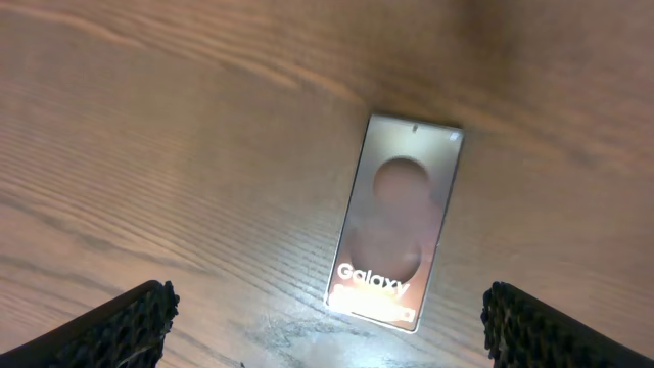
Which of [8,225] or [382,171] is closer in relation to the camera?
[382,171]

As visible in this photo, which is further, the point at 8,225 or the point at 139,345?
the point at 8,225

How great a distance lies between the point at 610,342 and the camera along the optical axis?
2.49 inches

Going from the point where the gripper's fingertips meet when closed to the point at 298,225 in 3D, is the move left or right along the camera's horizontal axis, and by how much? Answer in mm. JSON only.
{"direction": "left", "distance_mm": 25}

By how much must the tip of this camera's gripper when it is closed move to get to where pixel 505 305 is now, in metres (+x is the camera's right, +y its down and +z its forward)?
(0.048, -0.001, -0.007)

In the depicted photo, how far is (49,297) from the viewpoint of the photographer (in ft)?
1.076

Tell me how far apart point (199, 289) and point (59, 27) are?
0.964 feet

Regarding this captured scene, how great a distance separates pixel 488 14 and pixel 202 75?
9.66 inches

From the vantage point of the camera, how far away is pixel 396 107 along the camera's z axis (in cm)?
27.0

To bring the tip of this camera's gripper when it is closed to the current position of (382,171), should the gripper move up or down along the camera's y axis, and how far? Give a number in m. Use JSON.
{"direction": "up", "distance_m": 0.044}

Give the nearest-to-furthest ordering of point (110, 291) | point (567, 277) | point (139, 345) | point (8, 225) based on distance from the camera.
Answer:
1. point (139, 345)
2. point (567, 277)
3. point (110, 291)
4. point (8, 225)

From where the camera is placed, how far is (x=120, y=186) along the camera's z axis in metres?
0.313

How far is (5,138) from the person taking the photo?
337 mm

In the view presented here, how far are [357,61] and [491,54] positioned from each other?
105mm

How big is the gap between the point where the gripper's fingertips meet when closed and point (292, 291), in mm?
199

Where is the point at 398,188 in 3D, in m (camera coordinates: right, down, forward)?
(0.054, 0.003, 0.260)

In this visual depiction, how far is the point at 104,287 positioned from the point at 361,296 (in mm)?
248

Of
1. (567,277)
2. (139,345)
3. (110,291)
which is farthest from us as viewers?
(110,291)

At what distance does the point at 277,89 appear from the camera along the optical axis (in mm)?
287

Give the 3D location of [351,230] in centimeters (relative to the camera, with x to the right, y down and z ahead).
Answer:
(1.7, 3.7, 26.6)

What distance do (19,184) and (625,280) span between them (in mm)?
544

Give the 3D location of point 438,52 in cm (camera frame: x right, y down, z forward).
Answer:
(8.8, -10.5, 26.4)

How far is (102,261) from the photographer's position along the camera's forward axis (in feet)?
1.040

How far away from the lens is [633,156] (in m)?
0.240

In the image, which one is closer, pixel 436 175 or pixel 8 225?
pixel 436 175

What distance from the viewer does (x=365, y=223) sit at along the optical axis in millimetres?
264

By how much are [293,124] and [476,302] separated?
20.6 cm
